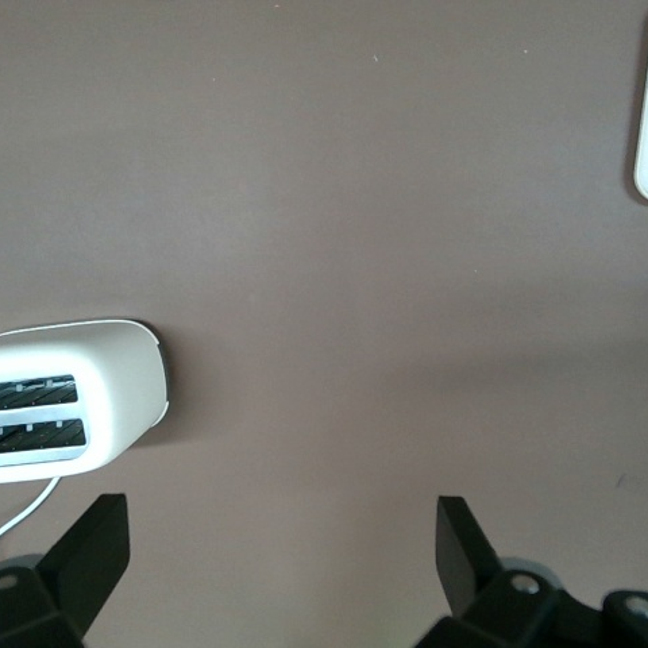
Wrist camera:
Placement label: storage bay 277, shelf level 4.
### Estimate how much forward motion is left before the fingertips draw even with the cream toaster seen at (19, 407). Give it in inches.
12.8 in.

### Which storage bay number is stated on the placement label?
The placement label states storage bay 277.

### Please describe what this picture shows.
The picture shows a white toaster with two slots at the left of a plain greyish-brown surface, part of a white object at the right edge, and two black gripper fingers at the bottom.

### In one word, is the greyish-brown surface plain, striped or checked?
Plain

